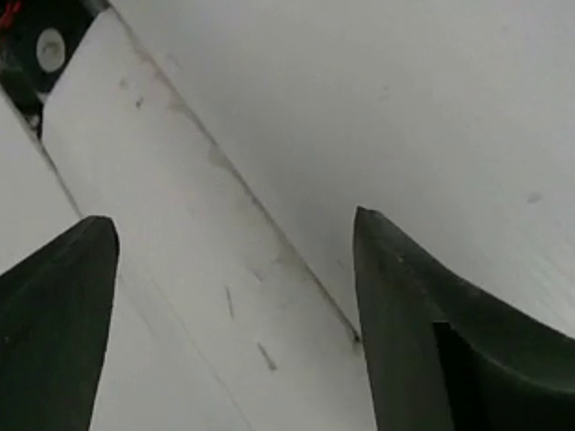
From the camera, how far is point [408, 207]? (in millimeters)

354mm

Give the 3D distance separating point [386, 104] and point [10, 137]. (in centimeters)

31.5cm

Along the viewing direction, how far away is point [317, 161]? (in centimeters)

38.0cm

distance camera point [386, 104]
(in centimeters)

35.4cm

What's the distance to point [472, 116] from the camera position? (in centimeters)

33.0cm

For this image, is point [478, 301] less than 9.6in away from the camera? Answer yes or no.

yes

